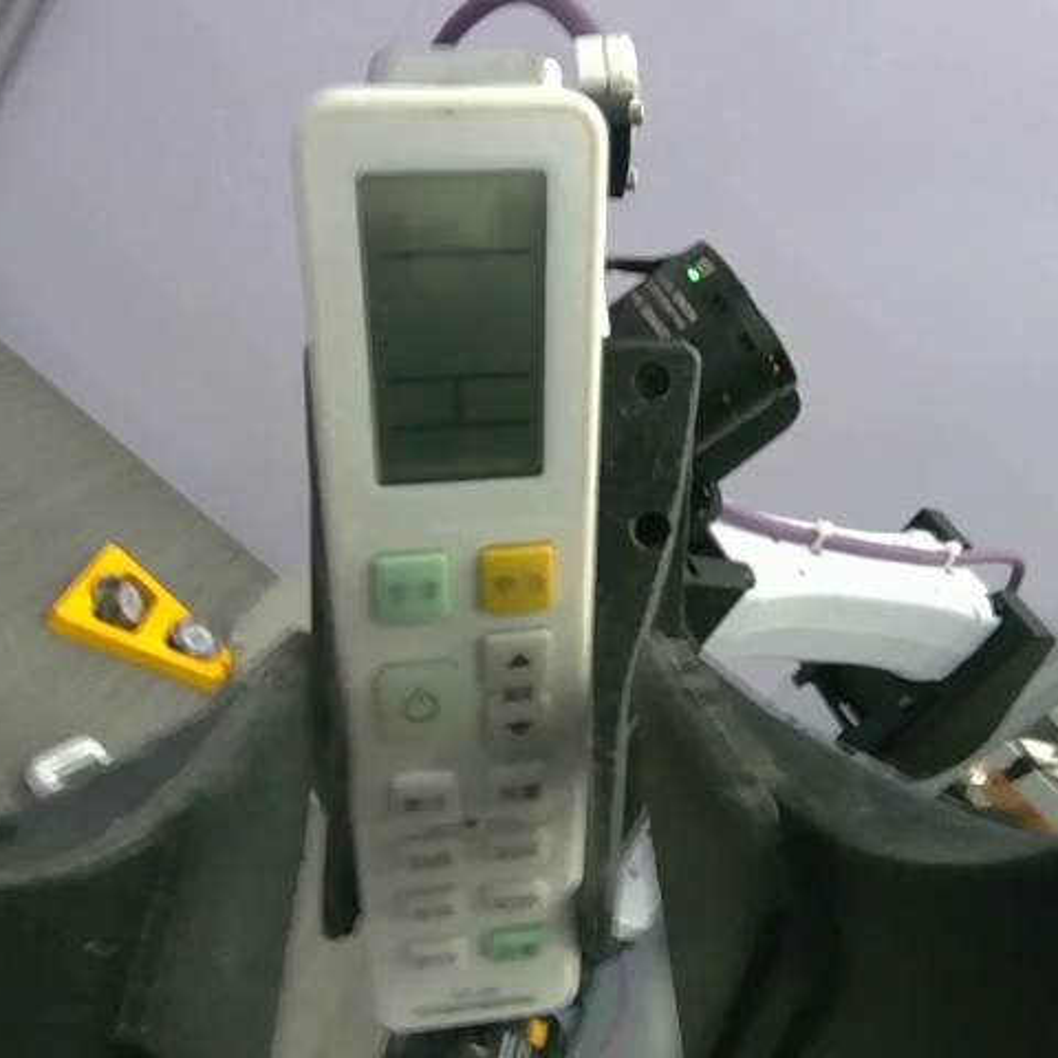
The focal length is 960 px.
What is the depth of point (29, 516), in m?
0.724
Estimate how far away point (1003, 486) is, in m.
0.773
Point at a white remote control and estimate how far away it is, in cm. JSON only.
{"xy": [450, 175], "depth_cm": 10.3}
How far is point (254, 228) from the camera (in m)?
0.817
